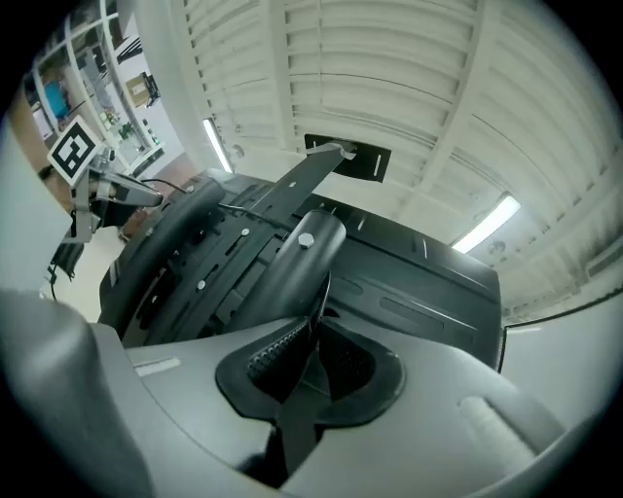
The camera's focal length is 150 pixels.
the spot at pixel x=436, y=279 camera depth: 23cm.
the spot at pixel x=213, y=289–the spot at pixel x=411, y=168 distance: 166cm.
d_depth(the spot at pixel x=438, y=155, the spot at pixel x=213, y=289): 66cm.
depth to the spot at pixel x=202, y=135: 192cm.
